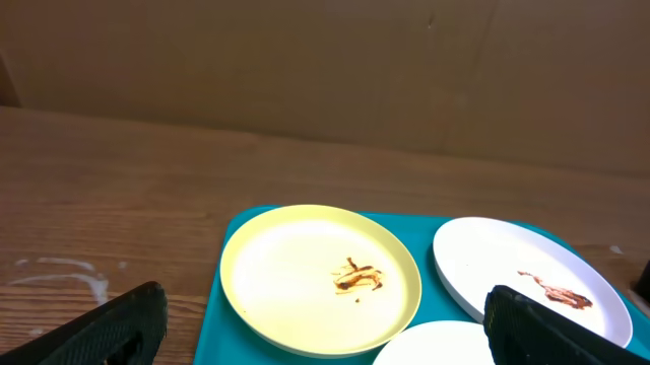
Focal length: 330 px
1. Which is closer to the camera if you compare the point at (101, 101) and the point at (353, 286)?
That would be the point at (353, 286).
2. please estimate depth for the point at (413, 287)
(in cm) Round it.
It's about 31 cm away.
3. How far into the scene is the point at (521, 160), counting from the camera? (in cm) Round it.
68 cm or so.
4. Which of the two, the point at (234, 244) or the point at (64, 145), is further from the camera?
My answer is the point at (64, 145).
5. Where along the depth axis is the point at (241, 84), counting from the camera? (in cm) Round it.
Roughly 57 cm from the viewpoint.
